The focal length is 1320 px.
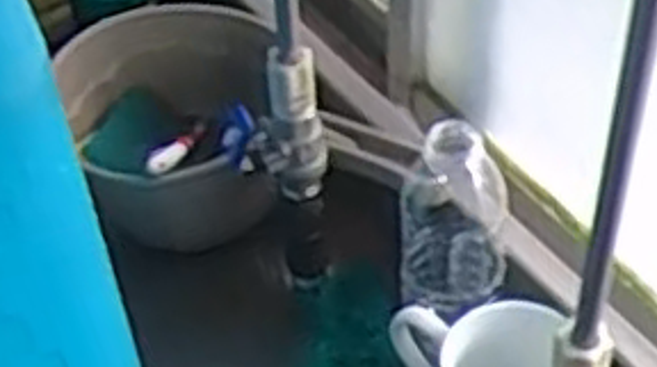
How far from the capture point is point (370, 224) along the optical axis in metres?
1.036

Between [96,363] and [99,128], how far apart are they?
263mm

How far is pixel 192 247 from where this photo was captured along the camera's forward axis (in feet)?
2.962

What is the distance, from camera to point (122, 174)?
852 mm

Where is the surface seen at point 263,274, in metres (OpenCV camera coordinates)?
(-0.043, 0.061, 0.883)

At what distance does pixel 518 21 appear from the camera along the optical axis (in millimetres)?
930

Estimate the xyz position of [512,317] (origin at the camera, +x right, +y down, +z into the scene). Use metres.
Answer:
(0.107, 0.079, 0.770)

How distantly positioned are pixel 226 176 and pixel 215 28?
15.0 cm

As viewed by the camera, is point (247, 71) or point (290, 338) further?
point (247, 71)

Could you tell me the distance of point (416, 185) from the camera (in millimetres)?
768

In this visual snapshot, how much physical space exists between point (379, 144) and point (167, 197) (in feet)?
0.464

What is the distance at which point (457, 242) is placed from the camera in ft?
2.449

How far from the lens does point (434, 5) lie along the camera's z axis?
929 millimetres

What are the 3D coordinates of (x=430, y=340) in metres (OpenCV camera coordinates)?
(0.059, 0.092, 0.772)

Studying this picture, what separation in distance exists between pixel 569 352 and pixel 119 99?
1.420 ft

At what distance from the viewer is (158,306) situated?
895mm

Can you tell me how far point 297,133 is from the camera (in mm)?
775

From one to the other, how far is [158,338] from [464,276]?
23.5 centimetres

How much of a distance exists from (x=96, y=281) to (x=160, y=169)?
197mm
